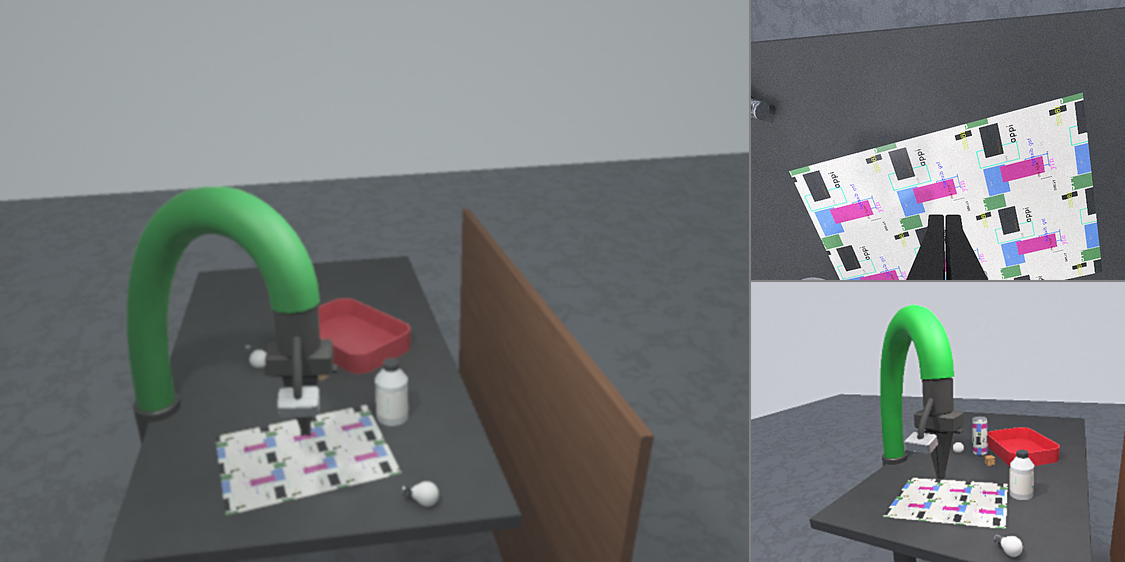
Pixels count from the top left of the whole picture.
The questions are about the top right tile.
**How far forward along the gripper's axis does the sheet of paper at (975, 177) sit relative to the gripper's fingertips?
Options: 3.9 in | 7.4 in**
3.9 in

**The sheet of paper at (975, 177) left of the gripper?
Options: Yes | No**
No

